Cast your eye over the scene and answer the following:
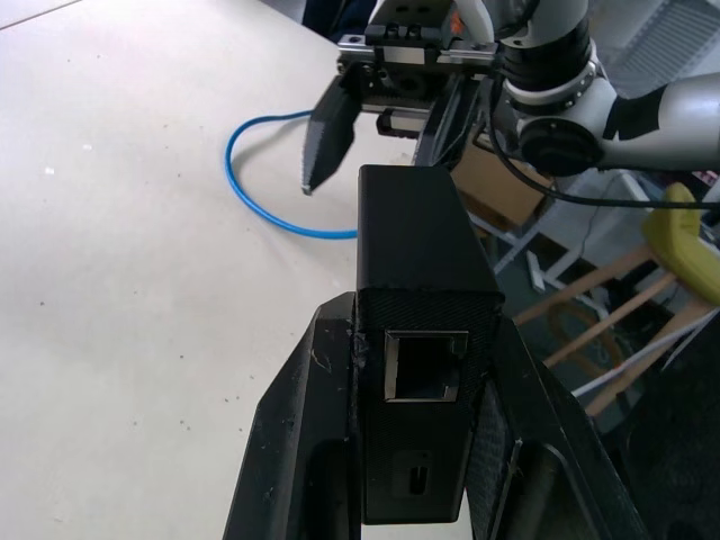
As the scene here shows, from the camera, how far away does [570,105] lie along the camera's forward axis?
0.963 ft

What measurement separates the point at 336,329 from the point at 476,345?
0.079 ft

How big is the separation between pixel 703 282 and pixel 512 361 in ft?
4.752

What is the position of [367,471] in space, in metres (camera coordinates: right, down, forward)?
(0.001, 0.036, 0.080)

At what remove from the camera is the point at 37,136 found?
278 mm

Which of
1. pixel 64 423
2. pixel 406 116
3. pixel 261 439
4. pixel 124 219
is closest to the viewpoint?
pixel 261 439

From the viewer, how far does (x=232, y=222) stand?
31.0 centimetres

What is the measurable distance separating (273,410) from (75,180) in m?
0.271

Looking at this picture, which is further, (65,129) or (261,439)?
(65,129)

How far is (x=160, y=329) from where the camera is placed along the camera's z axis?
0.232 metres

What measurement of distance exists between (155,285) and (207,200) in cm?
8.7

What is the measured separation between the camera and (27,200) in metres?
0.245

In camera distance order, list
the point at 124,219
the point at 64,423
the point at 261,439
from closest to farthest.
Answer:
the point at 261,439 < the point at 64,423 < the point at 124,219

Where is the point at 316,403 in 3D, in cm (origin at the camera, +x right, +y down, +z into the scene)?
(-0.6, 1.9, 6.2)

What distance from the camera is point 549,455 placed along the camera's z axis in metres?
0.058

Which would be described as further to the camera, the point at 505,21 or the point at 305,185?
the point at 505,21

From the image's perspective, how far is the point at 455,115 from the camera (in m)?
0.189

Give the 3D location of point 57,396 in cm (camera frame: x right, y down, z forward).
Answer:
(-13.1, 5.4, 19.0)

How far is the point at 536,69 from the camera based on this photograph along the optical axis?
27.7 centimetres

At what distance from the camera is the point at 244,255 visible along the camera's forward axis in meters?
0.295

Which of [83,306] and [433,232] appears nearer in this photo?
[433,232]

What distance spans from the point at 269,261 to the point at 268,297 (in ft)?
0.103

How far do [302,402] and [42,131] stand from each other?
12.40 inches
